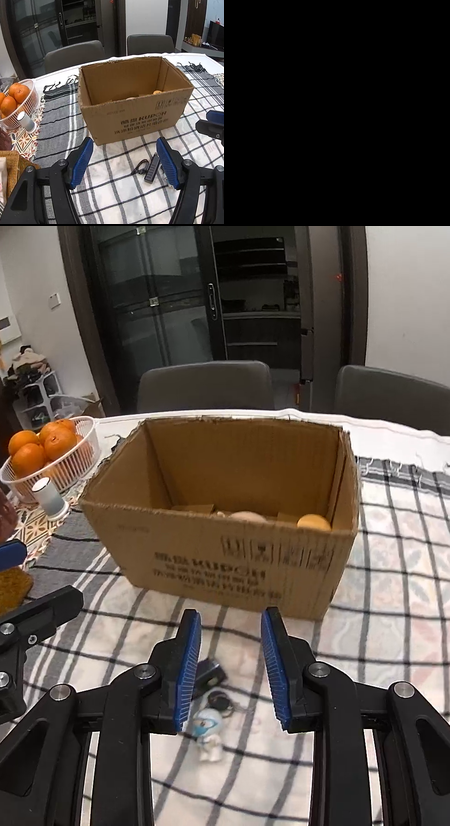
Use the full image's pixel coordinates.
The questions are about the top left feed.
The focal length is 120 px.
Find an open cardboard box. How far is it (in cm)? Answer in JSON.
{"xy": [136, 112], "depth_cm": 22.4}
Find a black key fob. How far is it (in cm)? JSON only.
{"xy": [152, 168], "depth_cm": 22.8}
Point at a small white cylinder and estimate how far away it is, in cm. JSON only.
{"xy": [26, 121], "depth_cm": 28.6}
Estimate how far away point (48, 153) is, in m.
0.269
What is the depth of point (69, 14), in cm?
227.1
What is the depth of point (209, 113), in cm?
14.2
